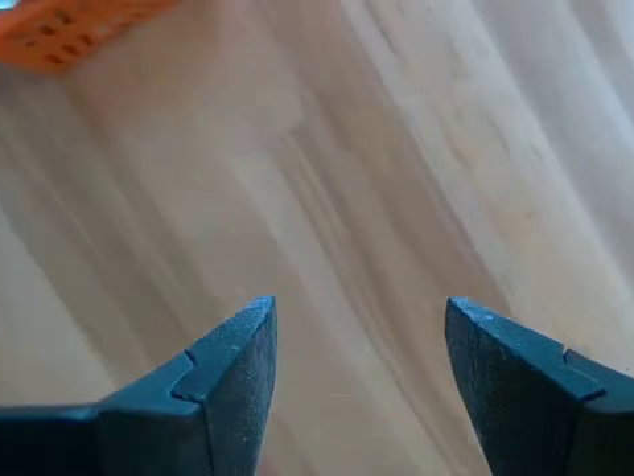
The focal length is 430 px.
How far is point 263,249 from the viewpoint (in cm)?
18.6

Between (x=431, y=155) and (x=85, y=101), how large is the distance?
0.15m

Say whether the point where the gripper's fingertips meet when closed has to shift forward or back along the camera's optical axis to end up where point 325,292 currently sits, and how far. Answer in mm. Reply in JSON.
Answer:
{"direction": "forward", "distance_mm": 80}

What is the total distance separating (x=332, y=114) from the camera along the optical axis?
0.623ft

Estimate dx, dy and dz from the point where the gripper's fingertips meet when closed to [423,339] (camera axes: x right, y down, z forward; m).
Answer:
(0.036, 0.027, 0.086)

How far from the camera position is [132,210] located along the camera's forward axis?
0.589 ft

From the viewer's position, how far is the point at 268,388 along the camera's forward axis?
0.09 metres

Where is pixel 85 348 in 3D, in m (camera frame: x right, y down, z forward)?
(-0.095, 0.045, 0.177)

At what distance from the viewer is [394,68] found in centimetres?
19.3

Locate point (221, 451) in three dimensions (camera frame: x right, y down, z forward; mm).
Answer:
(-15, 33, 66)

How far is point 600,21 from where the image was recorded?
0.21 m

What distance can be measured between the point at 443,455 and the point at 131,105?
0.21 metres

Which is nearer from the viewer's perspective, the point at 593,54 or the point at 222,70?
the point at 222,70

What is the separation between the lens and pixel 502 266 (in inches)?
7.85

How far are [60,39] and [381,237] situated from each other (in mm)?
143

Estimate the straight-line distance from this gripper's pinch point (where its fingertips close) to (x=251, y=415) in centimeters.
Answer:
4.0

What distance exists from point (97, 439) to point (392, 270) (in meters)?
0.17

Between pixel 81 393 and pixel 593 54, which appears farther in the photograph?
pixel 593 54

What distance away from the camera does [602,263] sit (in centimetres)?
20.6

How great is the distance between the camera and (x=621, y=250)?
0.21 meters

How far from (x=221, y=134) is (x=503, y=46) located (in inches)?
5.43

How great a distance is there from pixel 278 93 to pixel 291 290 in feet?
0.28

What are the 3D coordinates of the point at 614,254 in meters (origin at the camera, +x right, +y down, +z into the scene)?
(0.147, 0.008, 0.206)

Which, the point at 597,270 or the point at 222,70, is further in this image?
the point at 597,270

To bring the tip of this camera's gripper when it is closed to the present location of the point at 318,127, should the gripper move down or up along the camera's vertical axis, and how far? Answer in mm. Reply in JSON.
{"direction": "up", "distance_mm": 67}
